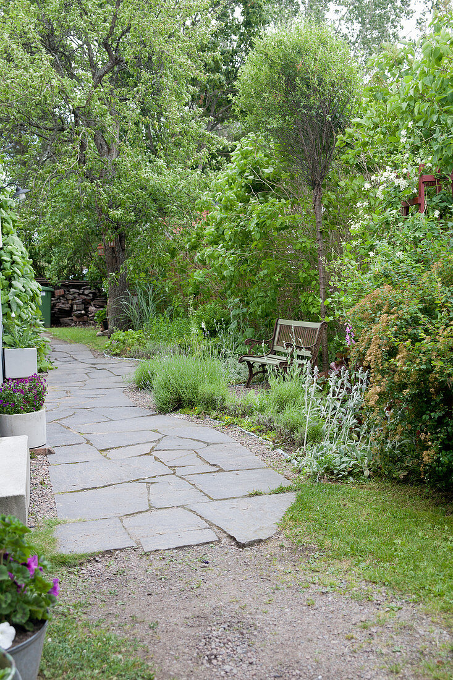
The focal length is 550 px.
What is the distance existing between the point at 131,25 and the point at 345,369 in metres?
8.23

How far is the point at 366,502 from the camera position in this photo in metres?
3.43

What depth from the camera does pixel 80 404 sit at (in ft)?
20.3

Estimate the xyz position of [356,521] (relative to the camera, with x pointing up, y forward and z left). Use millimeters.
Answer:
(-1035, 3127, -740)

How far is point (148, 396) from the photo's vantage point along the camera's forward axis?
6574 mm

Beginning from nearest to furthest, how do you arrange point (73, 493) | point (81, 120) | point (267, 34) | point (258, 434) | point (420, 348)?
point (420, 348) → point (73, 493) → point (258, 434) → point (267, 34) → point (81, 120)

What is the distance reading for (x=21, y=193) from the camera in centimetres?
554

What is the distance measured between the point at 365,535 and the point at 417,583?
0.51 metres

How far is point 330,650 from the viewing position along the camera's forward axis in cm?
207

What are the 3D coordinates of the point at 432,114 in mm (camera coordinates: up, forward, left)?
(1572, 3824, -1436)

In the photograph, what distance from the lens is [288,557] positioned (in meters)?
2.81

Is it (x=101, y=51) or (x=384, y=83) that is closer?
(x=384, y=83)

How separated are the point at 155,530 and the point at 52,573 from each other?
2.13 feet

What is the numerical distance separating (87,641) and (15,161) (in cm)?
1131

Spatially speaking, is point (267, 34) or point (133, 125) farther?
point (133, 125)

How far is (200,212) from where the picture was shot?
9375 mm

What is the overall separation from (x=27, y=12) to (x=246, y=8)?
847 cm

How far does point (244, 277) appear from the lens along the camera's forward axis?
789cm

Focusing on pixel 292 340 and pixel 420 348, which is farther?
pixel 292 340

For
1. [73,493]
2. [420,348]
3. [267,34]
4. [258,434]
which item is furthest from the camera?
[267,34]

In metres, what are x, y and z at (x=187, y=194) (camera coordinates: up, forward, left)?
(2.75, 10.38, 0.74)

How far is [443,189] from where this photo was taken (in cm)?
441

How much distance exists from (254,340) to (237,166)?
95.7 inches
